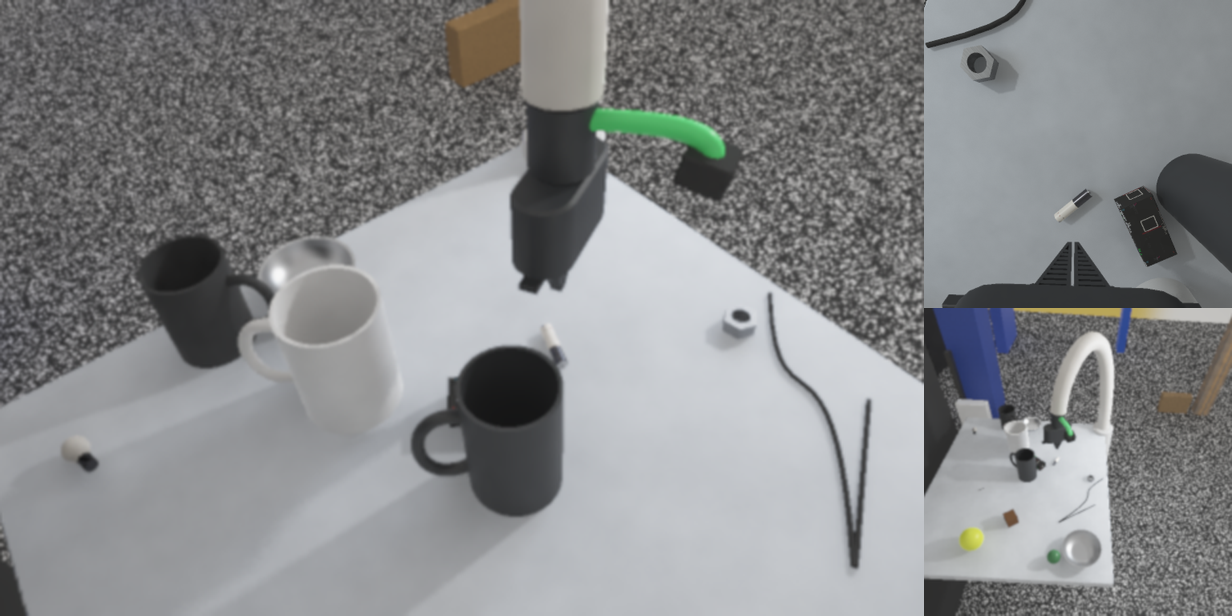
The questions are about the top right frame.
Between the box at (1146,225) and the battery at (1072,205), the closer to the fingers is the battery.
